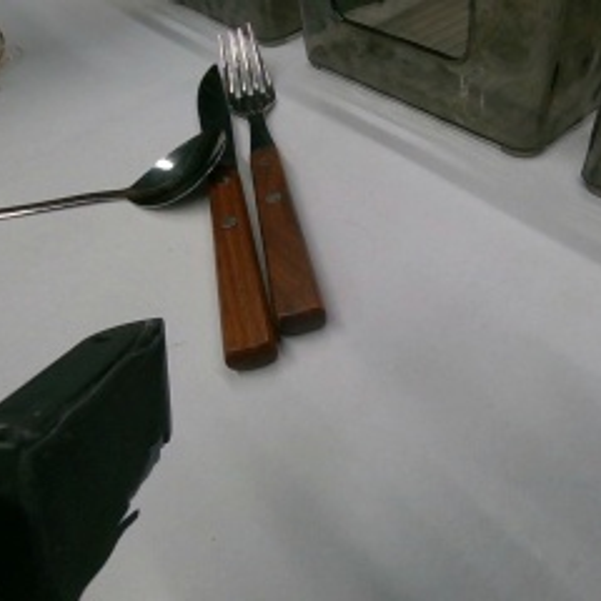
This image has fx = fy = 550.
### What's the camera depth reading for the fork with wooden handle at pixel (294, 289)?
17.5 cm.

